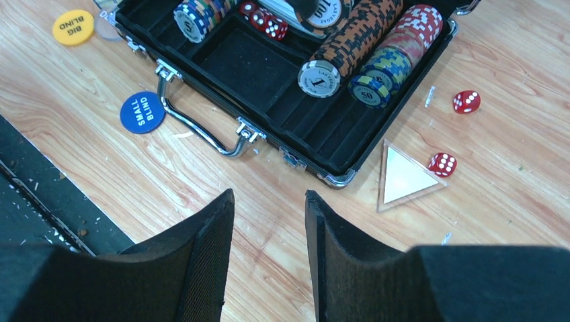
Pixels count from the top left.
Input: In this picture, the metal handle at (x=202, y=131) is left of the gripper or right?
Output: That's left.
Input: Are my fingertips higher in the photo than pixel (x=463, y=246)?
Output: Yes.
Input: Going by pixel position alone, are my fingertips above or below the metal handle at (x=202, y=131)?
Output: The fingertips appear below the metal handle at (x=202, y=131) in the image.
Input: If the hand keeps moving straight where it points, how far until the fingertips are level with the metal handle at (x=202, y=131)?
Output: 12.2 centimetres.
